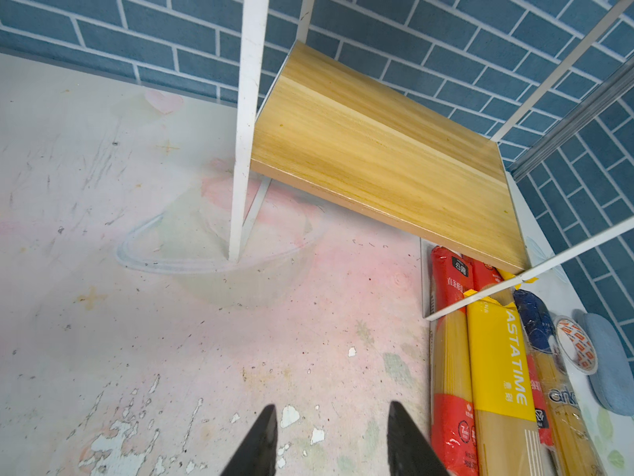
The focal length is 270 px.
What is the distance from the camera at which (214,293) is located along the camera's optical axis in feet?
1.038

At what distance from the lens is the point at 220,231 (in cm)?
35.9

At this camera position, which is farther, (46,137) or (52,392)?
(46,137)

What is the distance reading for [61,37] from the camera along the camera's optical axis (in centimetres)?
42.4

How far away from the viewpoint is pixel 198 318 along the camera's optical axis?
29.9 cm

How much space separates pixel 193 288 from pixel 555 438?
506 mm

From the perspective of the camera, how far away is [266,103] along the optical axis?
25.7 centimetres

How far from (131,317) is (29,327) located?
7.8cm

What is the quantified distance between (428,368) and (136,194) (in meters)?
0.434

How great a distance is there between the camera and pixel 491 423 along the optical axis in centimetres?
29.5

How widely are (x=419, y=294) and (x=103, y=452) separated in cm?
39.1

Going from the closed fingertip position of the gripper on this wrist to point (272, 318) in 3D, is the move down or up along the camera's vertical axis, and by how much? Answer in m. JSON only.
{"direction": "down", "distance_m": 0.036}

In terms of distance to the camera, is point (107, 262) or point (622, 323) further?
point (622, 323)

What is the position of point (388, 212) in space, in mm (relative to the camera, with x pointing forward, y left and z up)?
(235, -64, 20)

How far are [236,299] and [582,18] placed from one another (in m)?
0.694

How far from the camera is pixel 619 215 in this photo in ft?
1.673

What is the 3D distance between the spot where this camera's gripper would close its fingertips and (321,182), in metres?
0.167

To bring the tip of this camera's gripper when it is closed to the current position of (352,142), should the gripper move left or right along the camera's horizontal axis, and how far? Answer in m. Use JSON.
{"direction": "right", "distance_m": 0.029}

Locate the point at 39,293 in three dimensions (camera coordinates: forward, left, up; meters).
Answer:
(0.272, 0.268, -0.050)

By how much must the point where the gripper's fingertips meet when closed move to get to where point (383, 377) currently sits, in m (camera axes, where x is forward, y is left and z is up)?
(0.231, -0.078, -0.109)

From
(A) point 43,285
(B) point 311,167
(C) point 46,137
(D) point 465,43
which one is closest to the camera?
(B) point 311,167

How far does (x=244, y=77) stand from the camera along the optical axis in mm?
170

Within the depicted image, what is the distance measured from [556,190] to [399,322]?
1.889 feet

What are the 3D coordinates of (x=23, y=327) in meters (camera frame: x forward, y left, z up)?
(0.255, 0.267, -0.076)

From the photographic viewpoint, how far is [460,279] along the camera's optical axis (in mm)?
392

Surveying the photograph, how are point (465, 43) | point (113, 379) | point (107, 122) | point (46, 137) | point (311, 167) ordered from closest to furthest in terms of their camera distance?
point (311, 167) → point (113, 379) → point (46, 137) → point (107, 122) → point (465, 43)

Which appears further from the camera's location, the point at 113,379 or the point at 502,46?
the point at 502,46
